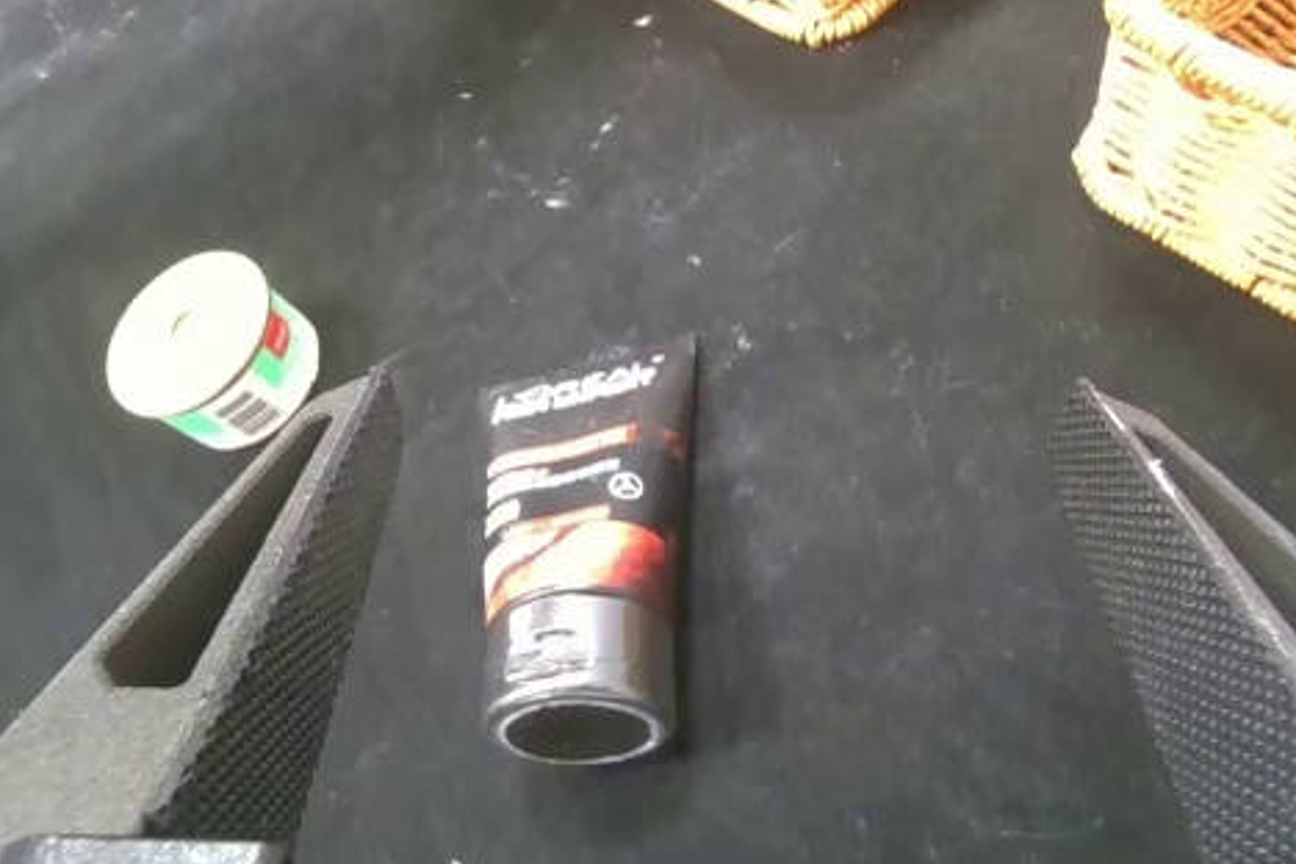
* **grip width for the tube at x=588, y=425:** 5.2 centimeters.
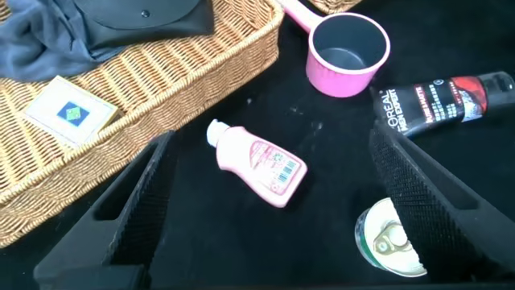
* **grip width for the bottle at x=270, y=169:** 4.6 centimeters.
